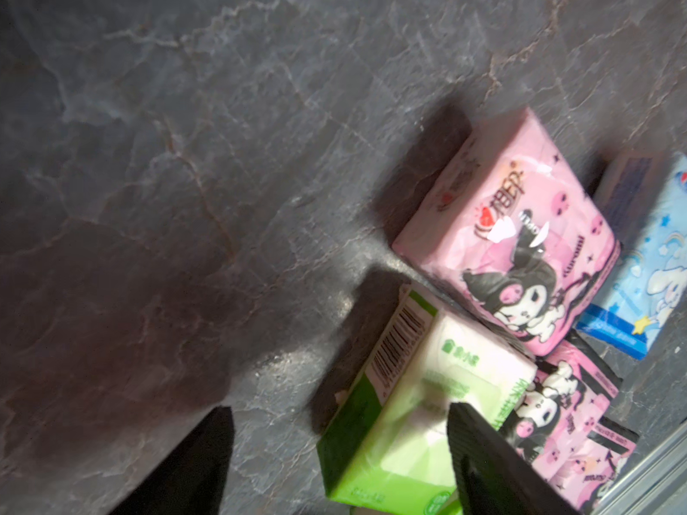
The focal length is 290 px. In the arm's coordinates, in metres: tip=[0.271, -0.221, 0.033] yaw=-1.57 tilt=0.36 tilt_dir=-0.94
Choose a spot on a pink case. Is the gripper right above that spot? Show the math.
Pink case: pixel (506, 234)
Going straight down, the gripper lands at: (324, 375)
Error right in the picture ≈ 0.051 m
Error up in the picture ≈ 0.055 m
Picture right, in the arm's axes = (cos(yaw), sin(yaw)) = (cos(-1.57), sin(-1.57)) = (0.001, -1.000)
Picture up, in the arm's axes = (-sin(yaw), cos(yaw)) = (1.000, 0.001)
Move = error right × picture right + error up × picture up = 0.051 × (0.001, -1.000) + 0.055 × (1.000, 0.001) = (0.055, -0.051) m
New position = tip + move = (0.271, -0.221) + (0.055, -0.051) = (0.326, -0.272) m
Distance to move = √(0.055² + (-0.051)²) = 0.075 m
Lined up (within 0.02 m)? 0.075 ≥ 0.02, so no
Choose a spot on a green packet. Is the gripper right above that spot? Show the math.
Green packet: pixel (437, 362)
Going straight down, the gripper lands at: (324, 375)
Error right in the picture ≈ 0.030 m
Error up in the picture ≈ 0.018 m
Picture right, in the arm's axes = (cos(yaw), sin(yaw)) = (cos(-1.57), sin(-1.57)) = (0.001, -1.000)
Picture up, in the arm's axes = (-sin(yaw), cos(yaw)) = (1.000, 0.001)
Move = error right × picture right + error up × picture up = 0.030 × (0.001, -1.000) + 0.018 × (1.000, 0.001) = (0.018, -0.030) m
New position = tip + move = (0.271, -0.221) + (0.018, -0.030) = (0.289, -0.251) m
Distance to move = √(0.018² + (-0.030)²) = 0.035 m
Lined up (within 0.02 m)? 0.035 ≥ 0.02, so no
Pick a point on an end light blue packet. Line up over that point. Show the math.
End light blue packet: pixel (666, 210)
Going straight down, the gripper lands at: (324, 375)
Error right in the picture ≈ 0.128 m
Error up in the picture ≈ 0.059 m
Picture right, in the arm's axes = (cos(yaw), sin(yaw)) = (cos(-1.57), sin(-1.57)) = (0.001, -1.000)
Picture up, in the arm's axes = (-sin(yaw), cos(yaw)) = (1.000, 0.001)
Move = error right × picture right + error up × picture up = 0.128 × (0.001, -1.000) + 0.059 × (1.000, 0.001) = (0.059, -0.128) m
New position = tip + move = (0.271, -0.221) + (0.059, -0.128) = (0.330, -0.349) m
Distance to move = √(0.059² + (-0.128)²) = 0.141 m
Lined up to begin with (within 0.02 m)? 0.141 ≥ 0.02, so no
